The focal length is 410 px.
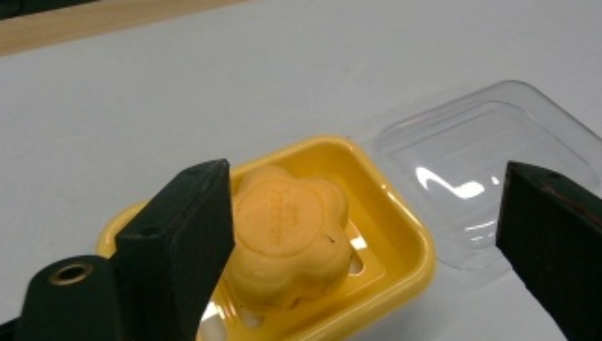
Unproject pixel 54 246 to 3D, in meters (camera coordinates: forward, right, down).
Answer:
(0.211, -0.123, 0.038)

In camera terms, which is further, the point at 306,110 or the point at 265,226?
the point at 306,110

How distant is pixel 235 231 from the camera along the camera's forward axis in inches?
6.50

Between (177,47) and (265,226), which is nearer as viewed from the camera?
(265,226)

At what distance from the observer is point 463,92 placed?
289 mm

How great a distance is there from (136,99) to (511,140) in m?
0.25

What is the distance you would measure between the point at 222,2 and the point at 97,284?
363mm

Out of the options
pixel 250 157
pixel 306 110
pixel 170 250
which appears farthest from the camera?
pixel 306 110

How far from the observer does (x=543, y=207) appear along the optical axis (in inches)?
3.10

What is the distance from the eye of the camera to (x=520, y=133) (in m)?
0.27

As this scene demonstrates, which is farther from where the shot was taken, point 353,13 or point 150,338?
point 353,13

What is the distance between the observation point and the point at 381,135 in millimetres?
260

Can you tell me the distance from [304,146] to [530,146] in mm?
158

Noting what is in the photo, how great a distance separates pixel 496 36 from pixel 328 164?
226mm

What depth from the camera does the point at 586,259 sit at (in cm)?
6.8

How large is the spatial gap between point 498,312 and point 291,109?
172 millimetres

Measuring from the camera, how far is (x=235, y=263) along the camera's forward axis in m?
0.16

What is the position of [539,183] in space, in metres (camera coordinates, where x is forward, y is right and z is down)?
(0.081, 0.050, 0.003)

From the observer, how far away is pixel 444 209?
22.6 centimetres

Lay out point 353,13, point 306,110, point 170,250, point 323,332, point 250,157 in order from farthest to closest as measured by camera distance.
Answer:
point 353,13 → point 306,110 → point 250,157 → point 323,332 → point 170,250

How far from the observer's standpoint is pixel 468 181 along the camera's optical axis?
238 millimetres

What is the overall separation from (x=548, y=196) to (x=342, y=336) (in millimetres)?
101

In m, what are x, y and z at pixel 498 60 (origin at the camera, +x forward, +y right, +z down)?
(0.314, 0.159, -0.089)
